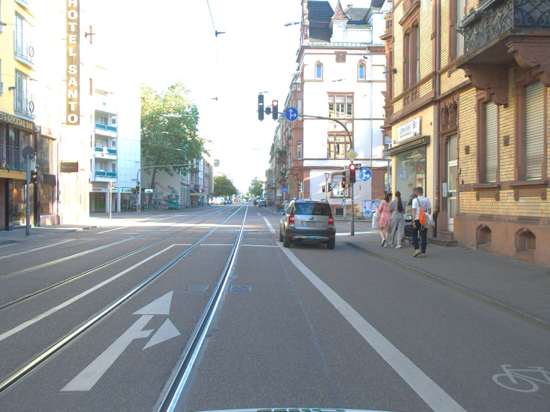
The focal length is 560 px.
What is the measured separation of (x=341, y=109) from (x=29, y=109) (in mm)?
36467

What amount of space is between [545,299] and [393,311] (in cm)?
254

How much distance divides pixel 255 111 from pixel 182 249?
32.8ft

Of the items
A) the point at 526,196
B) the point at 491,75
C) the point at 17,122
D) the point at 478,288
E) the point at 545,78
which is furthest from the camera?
the point at 17,122

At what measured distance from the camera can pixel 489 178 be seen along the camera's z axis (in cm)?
1522

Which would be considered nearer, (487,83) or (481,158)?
(487,83)

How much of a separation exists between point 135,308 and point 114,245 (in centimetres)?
1106

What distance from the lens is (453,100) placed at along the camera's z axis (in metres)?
17.2

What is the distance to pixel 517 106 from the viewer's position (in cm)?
1321

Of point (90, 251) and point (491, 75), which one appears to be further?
point (90, 251)

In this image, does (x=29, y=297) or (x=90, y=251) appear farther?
(x=90, y=251)

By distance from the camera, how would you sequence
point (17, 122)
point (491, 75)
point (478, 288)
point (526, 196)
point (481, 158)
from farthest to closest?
point (17, 122) → point (481, 158) → point (491, 75) → point (526, 196) → point (478, 288)

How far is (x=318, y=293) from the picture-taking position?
9.16 meters

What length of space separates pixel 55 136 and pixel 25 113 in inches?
191

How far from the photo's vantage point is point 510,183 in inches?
532

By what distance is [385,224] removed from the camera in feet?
59.1

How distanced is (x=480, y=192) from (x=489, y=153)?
1.03 m

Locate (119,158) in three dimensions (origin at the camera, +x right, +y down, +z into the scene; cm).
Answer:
(-2065, -606, 7374)

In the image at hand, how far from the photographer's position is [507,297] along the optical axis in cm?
877

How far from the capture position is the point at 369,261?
50.8 ft

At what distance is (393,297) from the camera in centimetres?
904

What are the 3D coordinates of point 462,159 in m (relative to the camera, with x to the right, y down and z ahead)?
(5.60, -1.32, 16.60)

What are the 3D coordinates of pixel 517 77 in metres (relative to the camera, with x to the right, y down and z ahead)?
(5.74, -2.90, 13.16)
